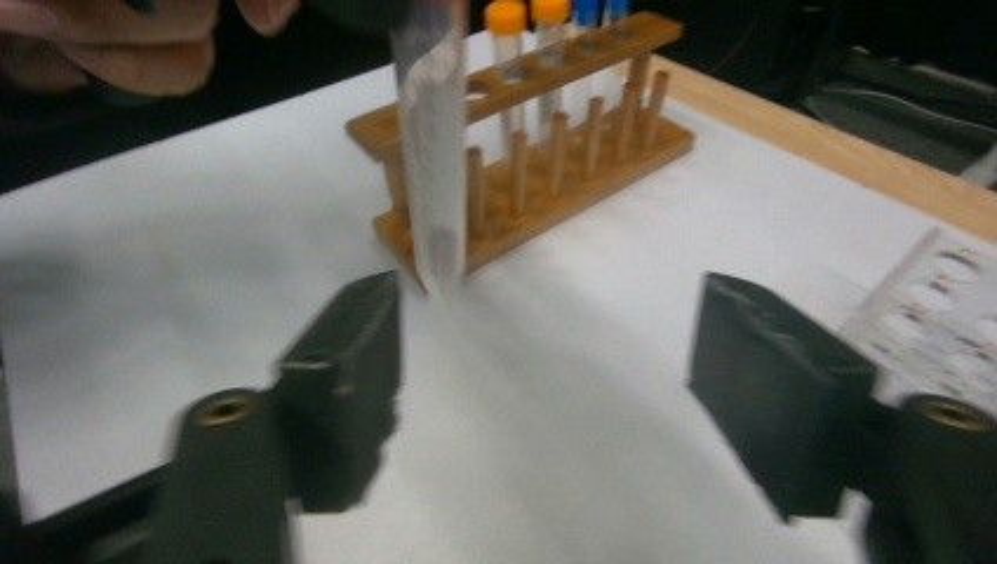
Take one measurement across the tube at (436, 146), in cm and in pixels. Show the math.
Real size ≈ 1.5 cm
Edge pixels: (403, 149), (464, 145)
Size in the image = sqrt((464 - 403)^2 + (149 - 145)^2) = 61 px
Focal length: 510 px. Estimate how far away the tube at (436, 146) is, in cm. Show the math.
Distance from the camera = focal length * real size / size in the image = 510 * 1.5 / 61 = 12.5 cm
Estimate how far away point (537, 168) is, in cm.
35.8
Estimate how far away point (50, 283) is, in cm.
31.8
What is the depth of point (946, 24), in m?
1.630
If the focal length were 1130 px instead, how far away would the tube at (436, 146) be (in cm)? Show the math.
Distance from the camera = focal length * real size / size in the image = 1130 * 1.5 / 61 = 27.8 cm
